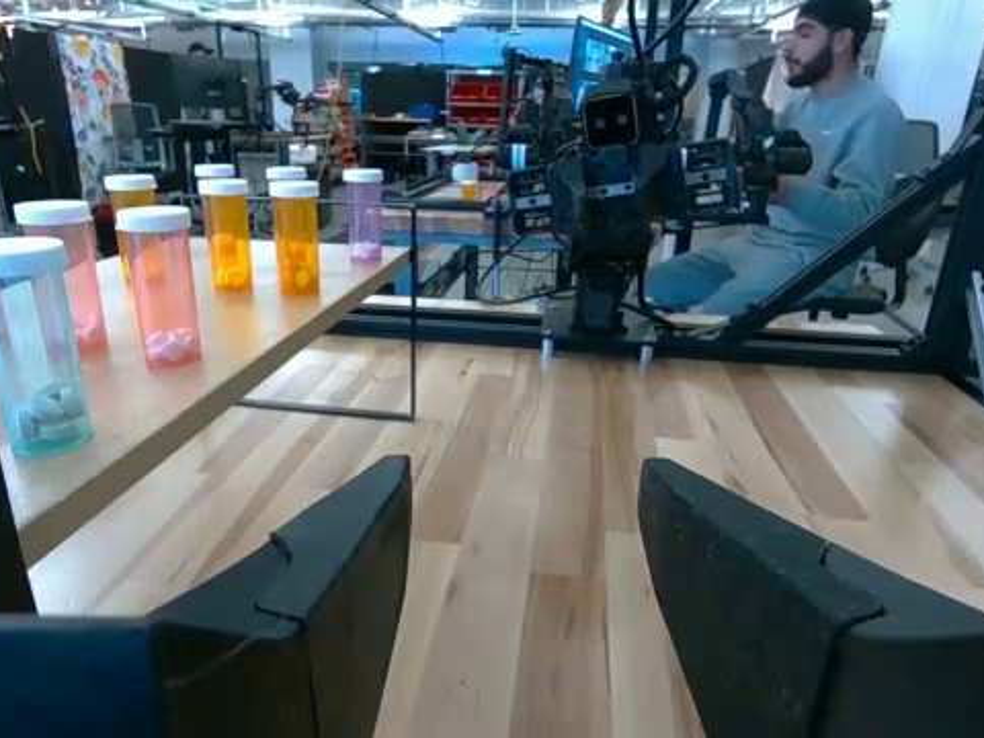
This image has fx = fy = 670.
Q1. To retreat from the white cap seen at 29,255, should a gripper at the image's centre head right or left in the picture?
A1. right

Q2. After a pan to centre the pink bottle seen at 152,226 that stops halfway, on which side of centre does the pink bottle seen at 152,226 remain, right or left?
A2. left

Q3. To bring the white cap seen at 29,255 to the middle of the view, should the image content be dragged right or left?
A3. right

